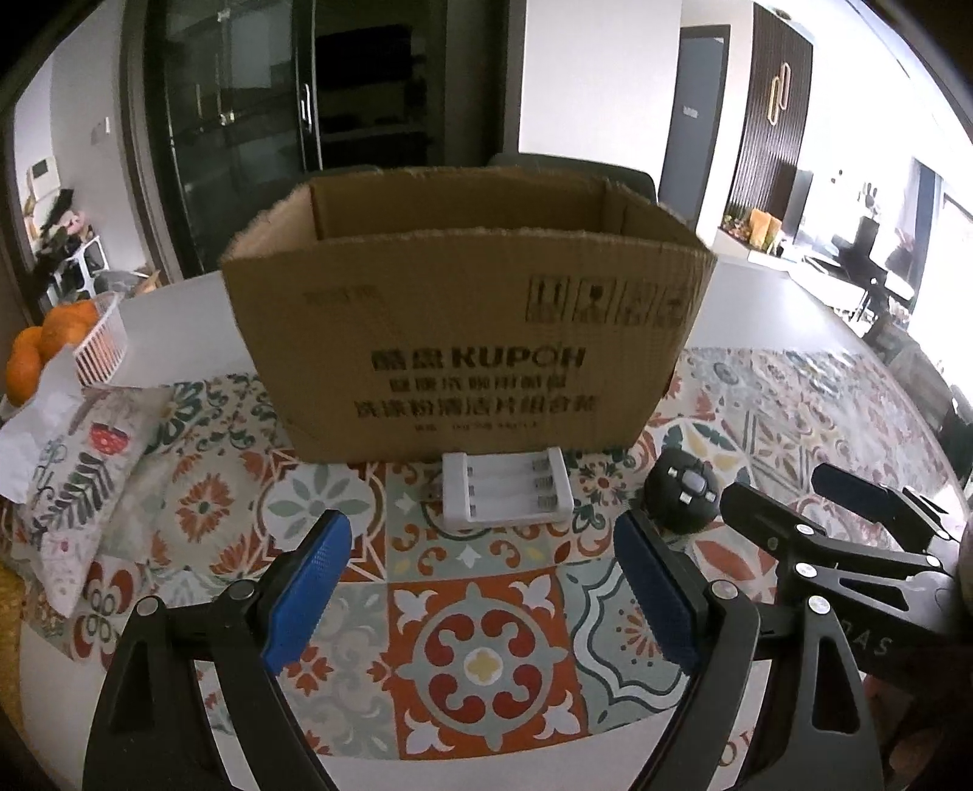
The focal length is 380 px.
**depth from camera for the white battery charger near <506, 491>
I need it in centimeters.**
The depth is 21.9 centimeters.

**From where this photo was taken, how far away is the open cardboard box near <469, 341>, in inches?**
Roughly 6.6 inches from the viewpoint.

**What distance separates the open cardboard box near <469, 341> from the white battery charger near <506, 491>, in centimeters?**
I get 9.6 centimeters.

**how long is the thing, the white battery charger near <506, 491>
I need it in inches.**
Best guess, 2.9 inches.

